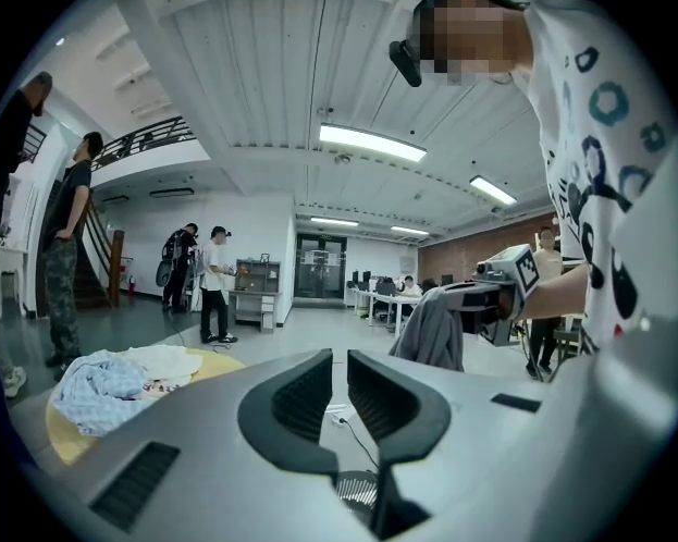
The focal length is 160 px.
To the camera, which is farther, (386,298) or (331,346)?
(386,298)

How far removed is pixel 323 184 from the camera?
302.6cm

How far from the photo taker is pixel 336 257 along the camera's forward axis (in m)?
5.01

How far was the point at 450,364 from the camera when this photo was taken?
183 millimetres

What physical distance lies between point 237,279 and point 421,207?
444.4 cm

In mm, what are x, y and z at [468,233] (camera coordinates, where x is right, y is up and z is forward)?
(3826, 1097, 4051)

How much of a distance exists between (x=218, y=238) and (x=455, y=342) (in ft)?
8.61

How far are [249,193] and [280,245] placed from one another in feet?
4.38

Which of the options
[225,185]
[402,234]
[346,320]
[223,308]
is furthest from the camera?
[402,234]

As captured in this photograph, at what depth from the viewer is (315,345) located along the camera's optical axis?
7.787 ft

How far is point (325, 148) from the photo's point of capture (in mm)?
2047

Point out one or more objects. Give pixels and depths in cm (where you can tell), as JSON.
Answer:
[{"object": "basket", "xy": [354, 490]}, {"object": "grey garment", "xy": [431, 330], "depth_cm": 19.9}]

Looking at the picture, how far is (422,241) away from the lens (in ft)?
17.27

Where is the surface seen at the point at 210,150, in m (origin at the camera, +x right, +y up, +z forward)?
(-1.755, 1.644, 1.576)

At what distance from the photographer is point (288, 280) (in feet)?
12.34

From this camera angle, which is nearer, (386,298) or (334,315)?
(386,298)

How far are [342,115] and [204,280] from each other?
268.9 centimetres

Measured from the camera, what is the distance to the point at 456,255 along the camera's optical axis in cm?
448.5
